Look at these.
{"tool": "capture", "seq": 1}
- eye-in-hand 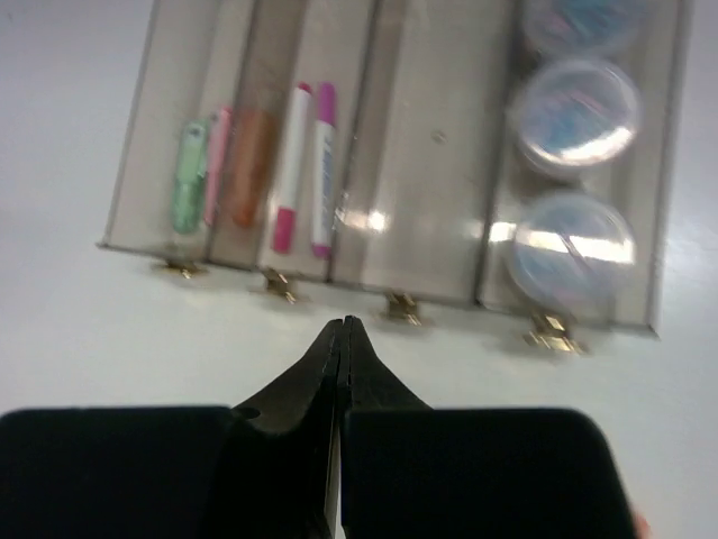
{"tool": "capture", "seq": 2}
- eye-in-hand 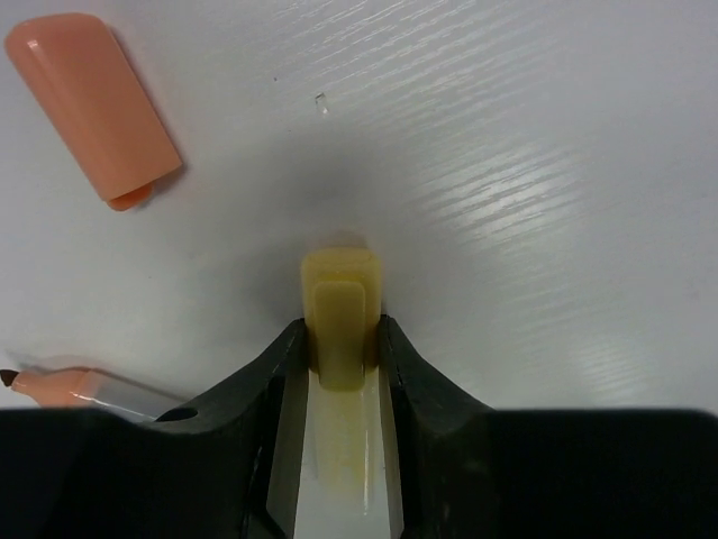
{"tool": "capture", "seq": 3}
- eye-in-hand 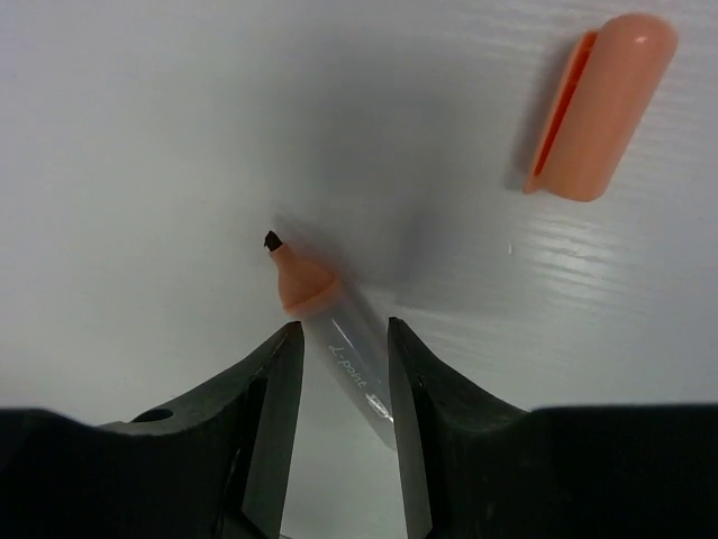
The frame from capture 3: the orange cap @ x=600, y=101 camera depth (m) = 0.099
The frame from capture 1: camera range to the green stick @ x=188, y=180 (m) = 0.326
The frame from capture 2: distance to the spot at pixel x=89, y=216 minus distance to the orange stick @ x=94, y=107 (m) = 0.030
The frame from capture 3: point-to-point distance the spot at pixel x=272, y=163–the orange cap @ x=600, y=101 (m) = 0.096
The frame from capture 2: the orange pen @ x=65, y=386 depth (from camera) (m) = 0.150
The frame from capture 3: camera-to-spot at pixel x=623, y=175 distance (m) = 0.121
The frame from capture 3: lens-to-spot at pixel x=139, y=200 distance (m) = 0.169
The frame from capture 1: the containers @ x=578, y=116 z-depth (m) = 0.226
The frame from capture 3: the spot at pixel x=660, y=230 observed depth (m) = 0.126
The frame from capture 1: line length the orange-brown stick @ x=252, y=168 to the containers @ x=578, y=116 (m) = 0.209
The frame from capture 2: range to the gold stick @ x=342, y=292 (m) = 0.126
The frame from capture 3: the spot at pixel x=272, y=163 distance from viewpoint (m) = 0.147
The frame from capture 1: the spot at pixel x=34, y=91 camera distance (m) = 0.402
